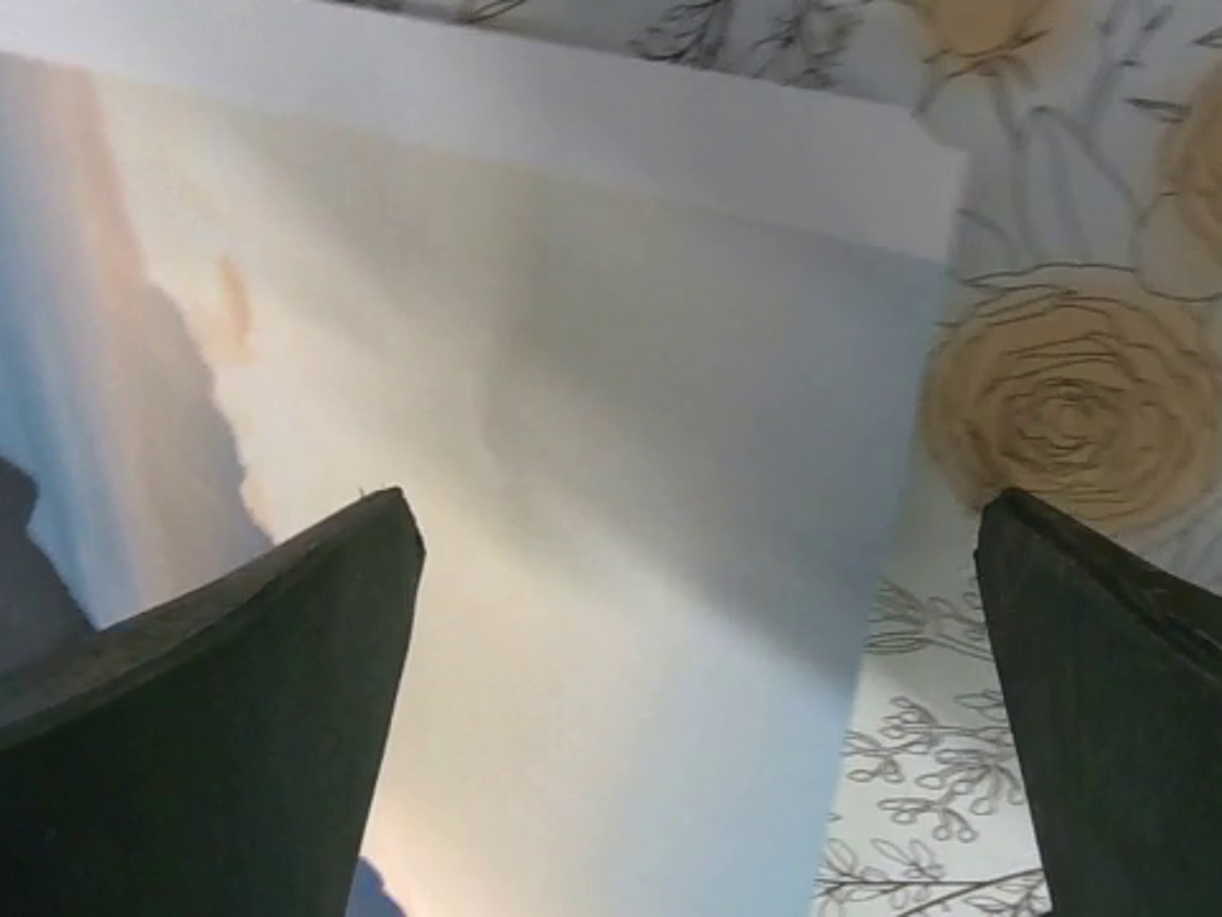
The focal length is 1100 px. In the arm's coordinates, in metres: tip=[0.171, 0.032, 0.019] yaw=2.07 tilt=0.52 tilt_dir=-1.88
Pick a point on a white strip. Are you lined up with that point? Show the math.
White strip: at (814, 163)
Spot straight below the gripper: (733, 459)
Gap right in the picture ~ 0.010 m
Gap up in the picture ~ 0.045 m
Picture right, in the arm's axes = (cos(yaw), sin(yaw)) = (cos(2.07), sin(2.07)) = (-0.479, 0.878)
Picture up, in the arm's axes = (-sin(yaw), cos(yaw)) = (-0.878, -0.479)
Move = gap right * picture right + gap up * picture up = 0.010 * (-0.479, 0.878) + 0.045 * (-0.878, -0.479) = (-0.044, -0.013) m
Goal = tip + move = (0.171, 0.032) + (-0.044, -0.013) = (0.127, 0.019) m
Distance to move = sqrt((-0.044)**2 + (-0.013)**2) = 0.046 m
Lined up (within 0.02 m)? 0.046 >= 0.02, so no
